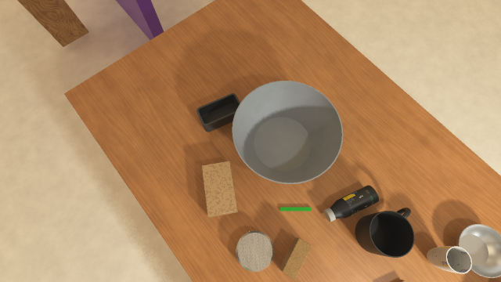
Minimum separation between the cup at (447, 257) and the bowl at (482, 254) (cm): 1.2 cm
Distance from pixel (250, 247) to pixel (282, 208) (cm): 12.1 cm
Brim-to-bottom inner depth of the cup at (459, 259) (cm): 7.2 cm
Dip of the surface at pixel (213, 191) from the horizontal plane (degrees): 0 degrees
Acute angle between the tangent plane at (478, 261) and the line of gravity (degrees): 89 degrees
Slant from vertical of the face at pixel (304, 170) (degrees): 30 degrees
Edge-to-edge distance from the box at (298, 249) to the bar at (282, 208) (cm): 6.2 cm
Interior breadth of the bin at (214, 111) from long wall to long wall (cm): 4.7 cm
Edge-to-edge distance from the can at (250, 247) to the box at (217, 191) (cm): 5.2 cm
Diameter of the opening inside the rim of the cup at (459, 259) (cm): 4.8 cm
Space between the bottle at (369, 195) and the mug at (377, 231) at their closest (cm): 1.6 cm
